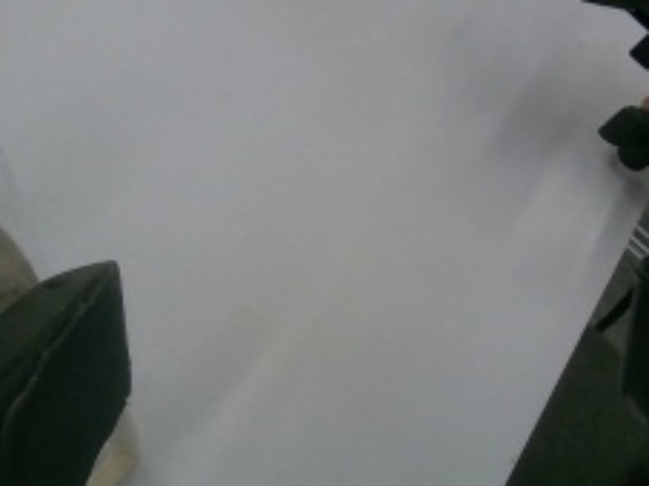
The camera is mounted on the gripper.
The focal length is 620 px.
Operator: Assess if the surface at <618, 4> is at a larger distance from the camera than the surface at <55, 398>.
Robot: Yep
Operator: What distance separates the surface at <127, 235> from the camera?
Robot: 302 mm from the camera.
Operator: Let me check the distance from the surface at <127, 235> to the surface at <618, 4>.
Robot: It's about 309 mm.
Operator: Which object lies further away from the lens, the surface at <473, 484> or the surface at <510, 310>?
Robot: The surface at <510, 310> sits farther back.
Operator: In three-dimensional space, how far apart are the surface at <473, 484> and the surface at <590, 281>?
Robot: ~162 mm
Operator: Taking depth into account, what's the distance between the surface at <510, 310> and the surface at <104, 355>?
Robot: Roughly 317 mm.
